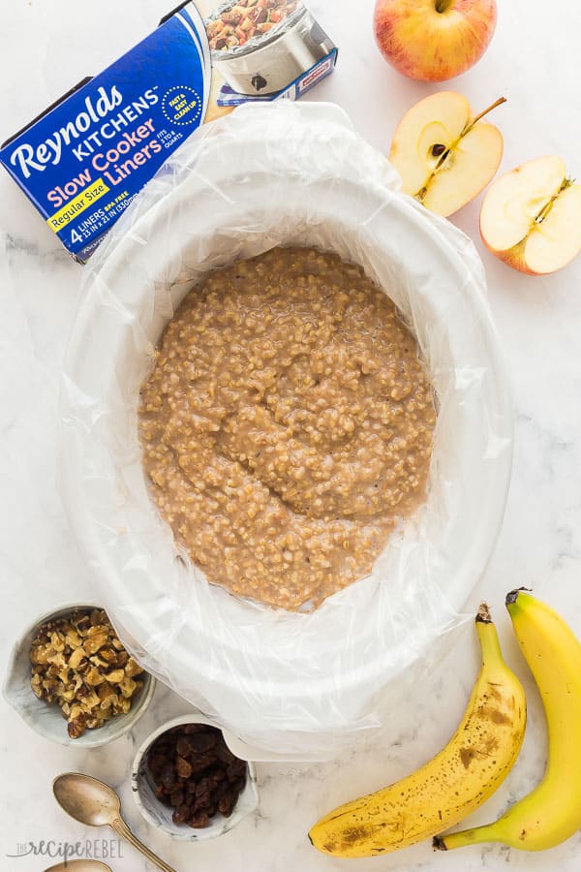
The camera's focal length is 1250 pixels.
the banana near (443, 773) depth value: 74.5 centimetres.
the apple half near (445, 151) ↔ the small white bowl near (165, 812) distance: 42.9 centimetres.
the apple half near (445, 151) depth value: 74.4 centimetres.
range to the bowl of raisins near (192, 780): 74.7 centimetres.
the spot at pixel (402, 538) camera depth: 71.2 centimetres.
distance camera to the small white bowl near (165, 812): 74.8 centimetres.
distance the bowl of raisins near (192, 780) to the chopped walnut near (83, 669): 9.3 centimetres.
